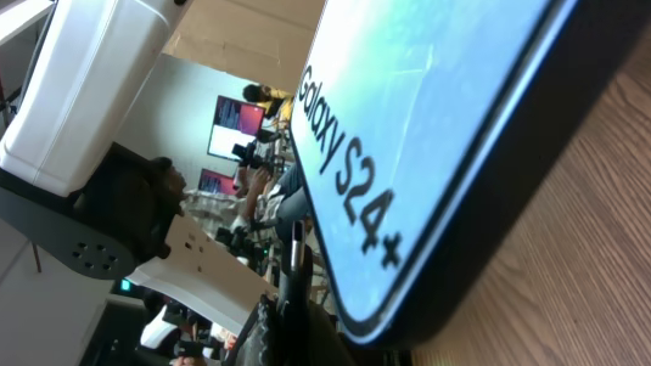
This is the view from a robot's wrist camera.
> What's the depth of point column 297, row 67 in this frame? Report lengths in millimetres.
833 millimetres.
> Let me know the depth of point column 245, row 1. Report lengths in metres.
0.761 metres.
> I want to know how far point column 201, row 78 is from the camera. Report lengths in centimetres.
354.6 centimetres.
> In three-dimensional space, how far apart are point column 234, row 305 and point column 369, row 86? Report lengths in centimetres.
34.9 centimetres.
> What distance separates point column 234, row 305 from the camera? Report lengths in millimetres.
372 millimetres.
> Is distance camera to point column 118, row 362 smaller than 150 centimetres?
No.
